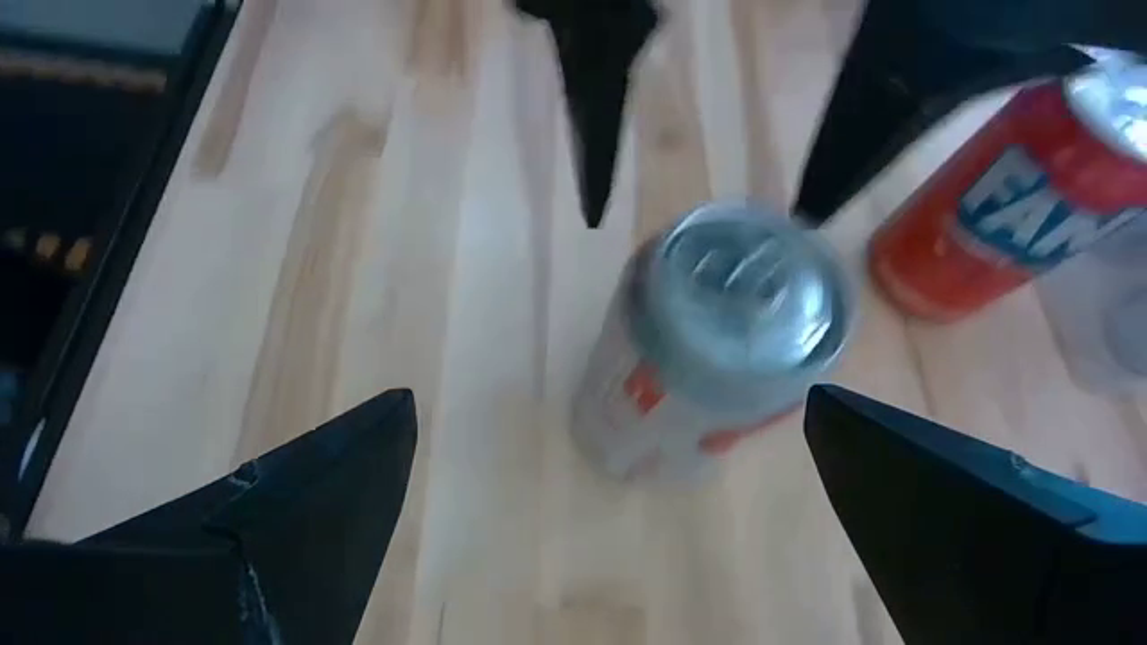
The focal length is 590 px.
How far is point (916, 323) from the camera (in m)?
0.303
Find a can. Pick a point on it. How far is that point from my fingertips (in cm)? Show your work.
Where the fingertips would meet: pixel (625, 420), depth ≈ 10.9 cm
Can: pixel (1036, 189), depth ≈ 21.8 cm
Forward = object depth - fingertip depth = 21.8 - 10.9 = 10.9 cm
Right of the fingertips ≈ 16.7 cm
Down from the fingertips ≈ -6.9 cm
Distance = √(forward² + right² + down²) = √(10.9² + 16.7² + (-6.9)²) = 21.1 cm
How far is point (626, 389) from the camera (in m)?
0.173
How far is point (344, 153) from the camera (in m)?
0.301
